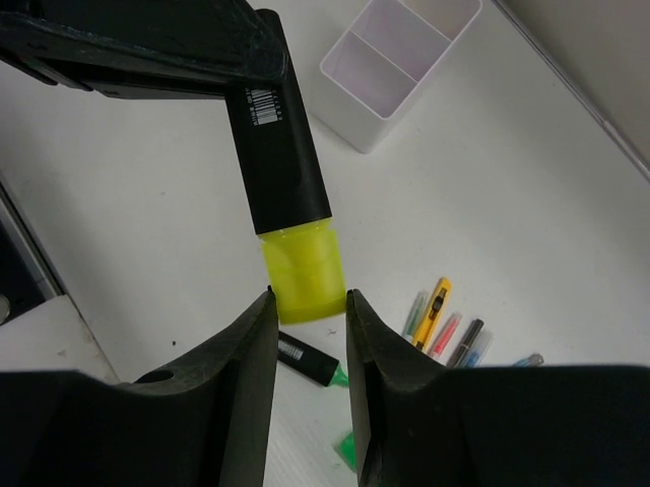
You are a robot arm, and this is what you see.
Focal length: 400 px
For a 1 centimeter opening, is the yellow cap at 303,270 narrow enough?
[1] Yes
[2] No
2
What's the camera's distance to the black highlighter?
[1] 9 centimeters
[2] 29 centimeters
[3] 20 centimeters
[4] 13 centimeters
4
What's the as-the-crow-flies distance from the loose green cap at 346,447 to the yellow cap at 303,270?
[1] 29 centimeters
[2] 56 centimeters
1
